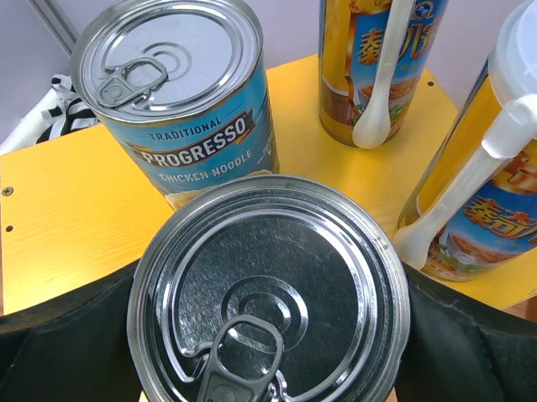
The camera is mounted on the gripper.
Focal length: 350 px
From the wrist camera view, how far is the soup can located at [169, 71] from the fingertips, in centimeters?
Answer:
9.3
